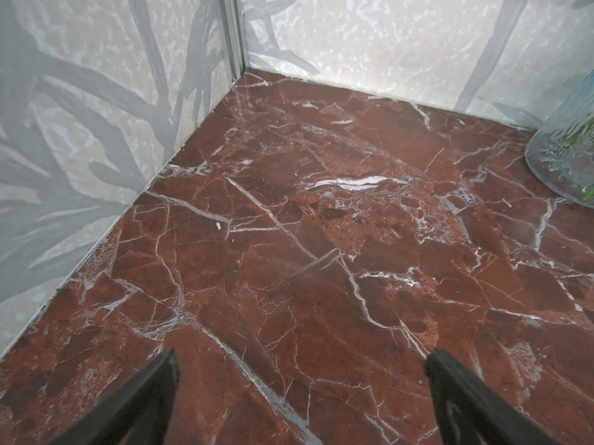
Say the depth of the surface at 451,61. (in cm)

~36.4 centimeters

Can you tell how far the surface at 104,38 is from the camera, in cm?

~25.3 centimeters

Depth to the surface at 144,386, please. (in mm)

~78 millimeters

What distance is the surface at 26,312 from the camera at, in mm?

~249 millimeters

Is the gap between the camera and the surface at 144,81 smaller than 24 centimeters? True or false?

False

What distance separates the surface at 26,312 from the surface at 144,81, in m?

~0.262 meters

